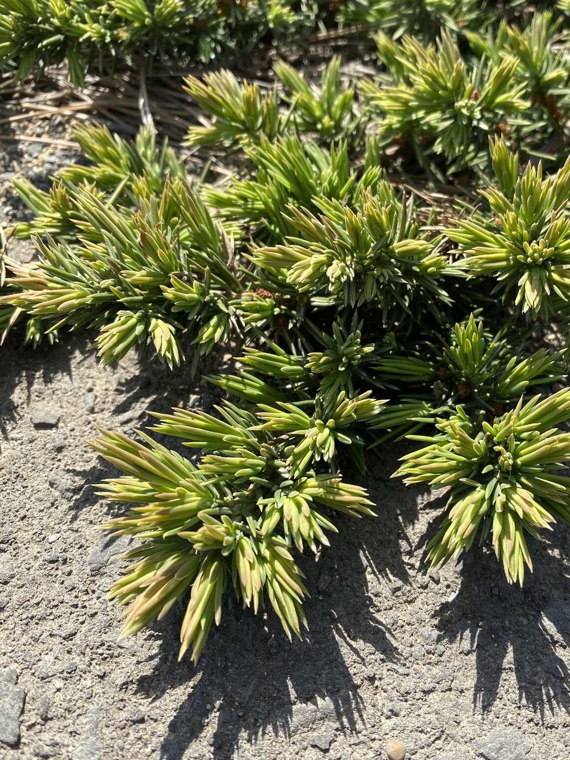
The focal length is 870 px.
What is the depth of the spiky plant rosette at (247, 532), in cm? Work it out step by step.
Edges: (97, 493), (367, 493)
Physical span ≈ 4.8 cm
Apparent span = 367 − 97 = 270 px
Depth = focal length × physical span ÷ apparent span = 870 × 4.8 ÷ 270 = 15.5 cm
